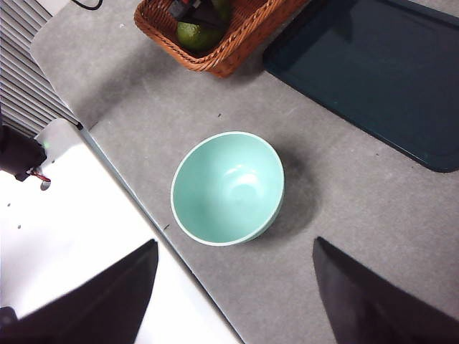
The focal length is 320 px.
distance left right from fingers to the wicker basket located at (x=255, y=18)?
Options: 2.3 cm to the left | 2.3 cm to the right
-> 2.3 cm to the right
Sideways adjustment for the teal bowl located at (x=226, y=190)? (in cm)
-> 1.0 cm to the left
up or down in the picture so the gripper points at the wicker basket located at (x=255, y=18)
Options: down | up
-> up
